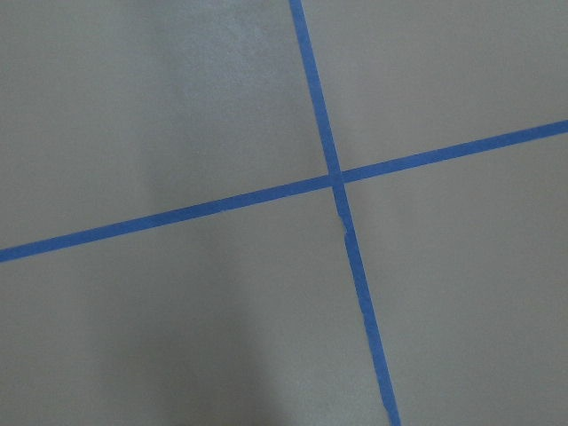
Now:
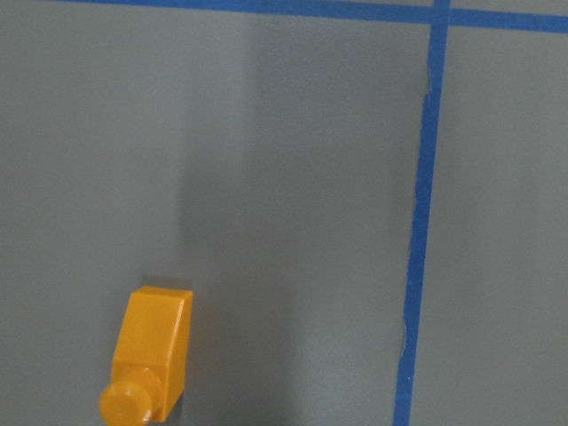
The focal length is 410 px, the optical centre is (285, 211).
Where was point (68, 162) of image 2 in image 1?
[96, 367]
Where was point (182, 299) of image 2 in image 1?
out of view
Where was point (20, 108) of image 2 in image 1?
[48, 337]
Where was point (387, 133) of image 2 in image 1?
[326, 271]
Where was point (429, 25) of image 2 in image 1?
[330, 187]
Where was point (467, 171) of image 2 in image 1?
[392, 281]
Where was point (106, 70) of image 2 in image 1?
[106, 289]
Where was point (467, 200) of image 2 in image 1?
[399, 302]
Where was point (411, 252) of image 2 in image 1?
[372, 353]
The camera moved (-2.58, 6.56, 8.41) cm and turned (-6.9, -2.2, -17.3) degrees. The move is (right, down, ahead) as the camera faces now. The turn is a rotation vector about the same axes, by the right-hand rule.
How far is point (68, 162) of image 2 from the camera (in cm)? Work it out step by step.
Match in image 1: (96, 367)
Lens distortion: small
Corrected for the turn = (96, 367) rotated by (6.9, 2.2, 17.3) degrees = (91, 254)
Parallax in y = 254 - 162 = 92 px
Pixels from centre = 254 - 211 = 43 px
Depth = (focal length * move down - pixels from centre * move ahead) / parallax = (410 * 6.56 - 43 * 8.41) / 92 = (2689.6 - 361.63) / 92 = 2327.97 / 92 = 25.3 cm
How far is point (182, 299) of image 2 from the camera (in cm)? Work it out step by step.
Match in image 1: out of view, so can't triangulate
Depth by eye: about 23.6 cm
